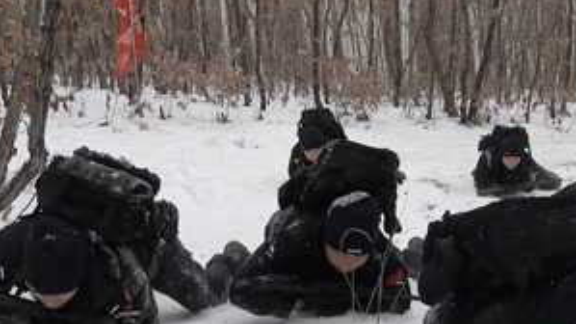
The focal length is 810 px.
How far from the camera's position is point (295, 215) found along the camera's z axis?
12.7 ft

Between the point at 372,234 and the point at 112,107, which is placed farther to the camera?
the point at 112,107

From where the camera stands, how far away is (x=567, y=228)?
2722 millimetres

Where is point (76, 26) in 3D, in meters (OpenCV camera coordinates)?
(-1.30, -0.83, 5.10)

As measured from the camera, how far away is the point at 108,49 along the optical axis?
15.5 meters

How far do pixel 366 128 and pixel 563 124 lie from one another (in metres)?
3.57

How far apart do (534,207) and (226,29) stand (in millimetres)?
13122

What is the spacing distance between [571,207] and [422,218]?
3.47 meters

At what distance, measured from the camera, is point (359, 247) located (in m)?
3.57

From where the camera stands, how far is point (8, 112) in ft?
18.1

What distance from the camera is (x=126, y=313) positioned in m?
3.29

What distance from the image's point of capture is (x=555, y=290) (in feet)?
8.55

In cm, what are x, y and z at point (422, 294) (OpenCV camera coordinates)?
(51, 49, 301)

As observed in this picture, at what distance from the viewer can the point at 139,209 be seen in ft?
11.3

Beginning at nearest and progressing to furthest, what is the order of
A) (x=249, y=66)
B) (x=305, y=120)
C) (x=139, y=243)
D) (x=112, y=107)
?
(x=139, y=243), (x=305, y=120), (x=112, y=107), (x=249, y=66)

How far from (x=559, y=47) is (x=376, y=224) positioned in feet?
48.7

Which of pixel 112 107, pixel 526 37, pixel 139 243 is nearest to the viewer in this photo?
pixel 139 243

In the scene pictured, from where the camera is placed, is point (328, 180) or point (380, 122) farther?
point (380, 122)

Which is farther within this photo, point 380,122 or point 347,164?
point 380,122

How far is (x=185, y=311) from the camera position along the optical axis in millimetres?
4159

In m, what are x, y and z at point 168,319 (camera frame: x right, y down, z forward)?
(-0.59, 0.78, 4.04)

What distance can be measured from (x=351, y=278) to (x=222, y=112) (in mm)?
8040

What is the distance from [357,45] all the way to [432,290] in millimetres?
17449
